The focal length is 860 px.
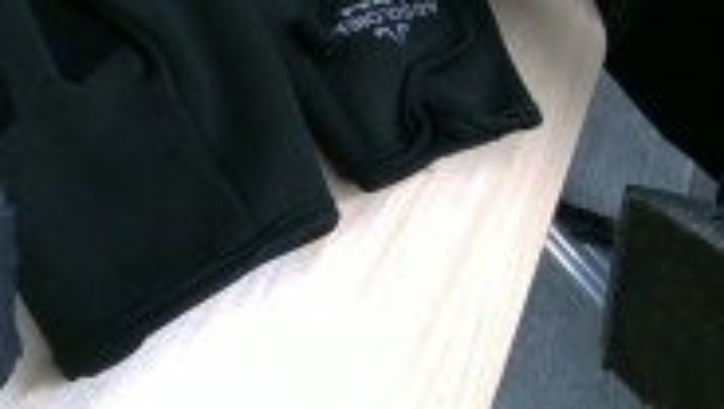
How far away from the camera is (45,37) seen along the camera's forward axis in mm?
171

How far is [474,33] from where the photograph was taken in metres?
0.267

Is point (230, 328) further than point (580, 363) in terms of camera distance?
No

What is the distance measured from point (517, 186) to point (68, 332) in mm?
166

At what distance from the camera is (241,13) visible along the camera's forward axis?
200 millimetres

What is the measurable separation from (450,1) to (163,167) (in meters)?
0.121

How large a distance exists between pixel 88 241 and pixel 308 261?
66 mm

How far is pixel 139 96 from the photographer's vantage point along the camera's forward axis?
0.593ft

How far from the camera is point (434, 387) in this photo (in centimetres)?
22.7

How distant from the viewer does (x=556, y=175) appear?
297mm

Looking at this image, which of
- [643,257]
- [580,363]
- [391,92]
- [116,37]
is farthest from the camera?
[580,363]

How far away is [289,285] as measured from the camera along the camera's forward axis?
20.6 cm

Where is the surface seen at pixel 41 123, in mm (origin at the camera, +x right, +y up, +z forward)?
(-64, 16, 163)

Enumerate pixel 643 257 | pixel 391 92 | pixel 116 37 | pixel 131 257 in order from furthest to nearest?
pixel 391 92 > pixel 116 37 > pixel 131 257 > pixel 643 257

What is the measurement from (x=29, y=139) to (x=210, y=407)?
68 millimetres

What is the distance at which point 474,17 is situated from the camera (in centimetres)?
26.8

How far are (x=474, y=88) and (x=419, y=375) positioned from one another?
0.087 metres

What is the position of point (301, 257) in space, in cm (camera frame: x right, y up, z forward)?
(-1.6, -1.3, 21.1)

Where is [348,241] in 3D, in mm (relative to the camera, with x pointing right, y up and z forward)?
(-4, -10, 224)

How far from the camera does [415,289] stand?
234 millimetres

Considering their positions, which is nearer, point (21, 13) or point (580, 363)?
point (21, 13)
